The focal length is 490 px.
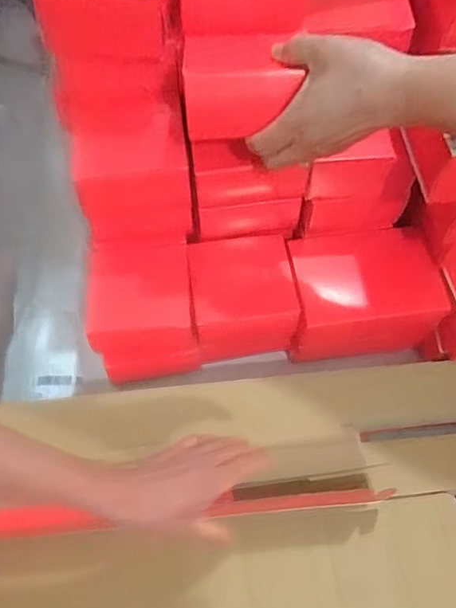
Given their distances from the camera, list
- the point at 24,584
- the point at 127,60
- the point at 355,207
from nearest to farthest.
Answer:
the point at 24,584
the point at 127,60
the point at 355,207

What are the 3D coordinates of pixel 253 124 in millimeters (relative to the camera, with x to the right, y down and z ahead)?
(23, -160, 481)

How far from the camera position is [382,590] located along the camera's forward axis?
1.662ft

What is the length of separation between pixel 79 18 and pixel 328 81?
10.23 inches

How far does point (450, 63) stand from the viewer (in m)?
0.40

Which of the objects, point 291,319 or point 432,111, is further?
point 291,319

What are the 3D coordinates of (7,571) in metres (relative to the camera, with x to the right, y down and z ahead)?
(-0.240, 0.290, 0.481)

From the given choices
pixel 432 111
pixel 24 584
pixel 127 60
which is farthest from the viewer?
pixel 127 60

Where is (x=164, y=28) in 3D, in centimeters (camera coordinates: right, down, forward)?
(-6.3, -26.4, 52.7)

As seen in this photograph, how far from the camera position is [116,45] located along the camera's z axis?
1.774ft

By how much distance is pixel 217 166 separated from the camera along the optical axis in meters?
0.53

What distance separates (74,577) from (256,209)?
1.532ft

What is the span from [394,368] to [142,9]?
470mm

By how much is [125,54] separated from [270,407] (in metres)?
0.41

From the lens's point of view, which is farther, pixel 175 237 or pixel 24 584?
pixel 175 237

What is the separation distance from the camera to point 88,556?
1.612 ft

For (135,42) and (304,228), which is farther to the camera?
(304,228)

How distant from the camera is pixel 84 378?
0.65m

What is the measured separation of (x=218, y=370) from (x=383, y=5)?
0.45 m

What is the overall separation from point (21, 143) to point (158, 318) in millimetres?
2111

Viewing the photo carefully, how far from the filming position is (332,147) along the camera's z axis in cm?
47.6

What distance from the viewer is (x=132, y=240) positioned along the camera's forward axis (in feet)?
2.06

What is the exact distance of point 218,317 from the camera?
585 millimetres
